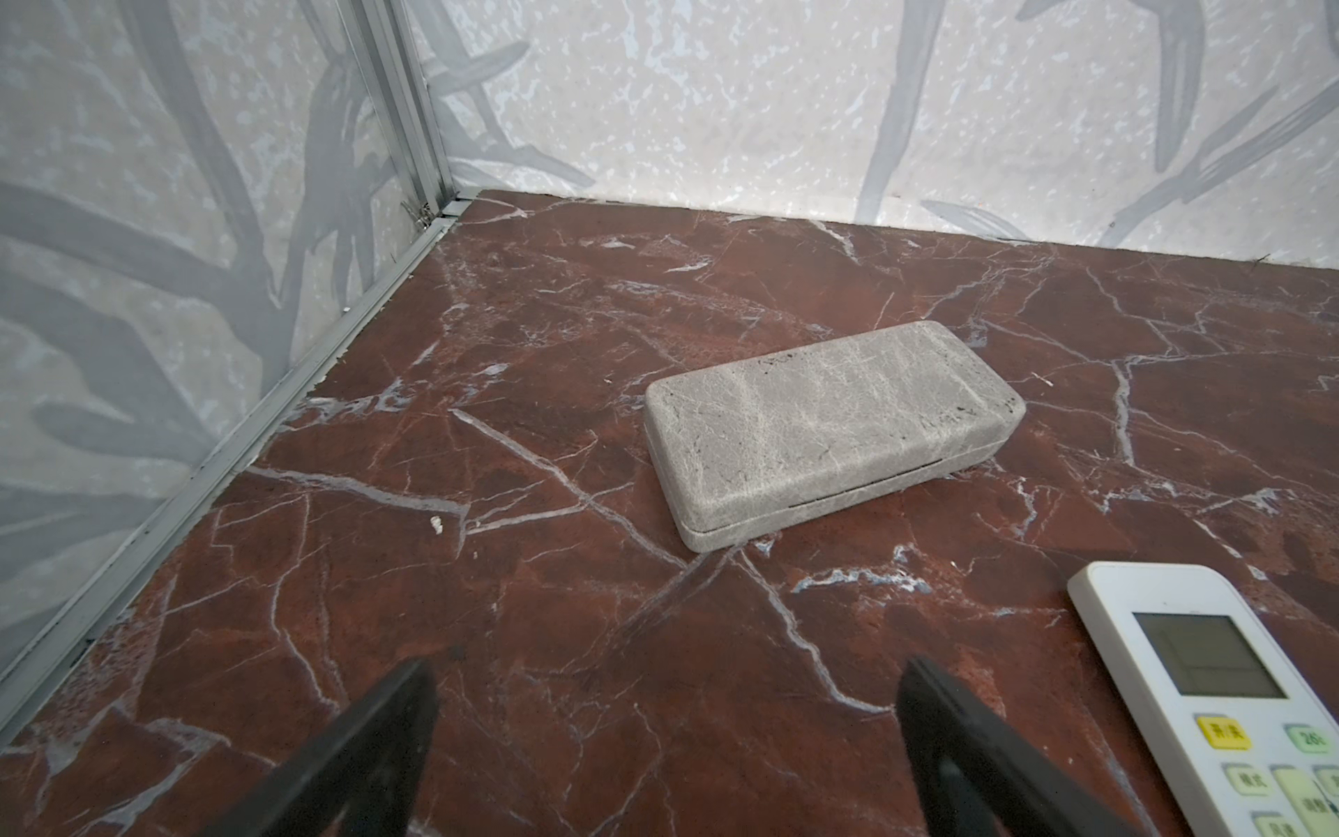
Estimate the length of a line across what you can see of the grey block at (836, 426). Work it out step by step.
Actual size ≈ 7.0 cm
Edge pixels: (814, 344), (857, 502)
Apparent size = √((857 − 814)² + (502 − 344)²) = 164 px
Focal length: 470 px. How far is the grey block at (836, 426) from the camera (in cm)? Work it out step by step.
Distance = focal length × actual size ÷ apparent size = 470 × 7.0 ÷ 164 = 20.1 cm
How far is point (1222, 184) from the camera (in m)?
0.36
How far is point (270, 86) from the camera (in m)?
0.29
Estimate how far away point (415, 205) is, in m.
0.42
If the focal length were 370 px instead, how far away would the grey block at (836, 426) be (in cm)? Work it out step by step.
Distance = focal length × actual size ÷ apparent size = 370 × 7.0 ÷ 164 = 15.8 cm
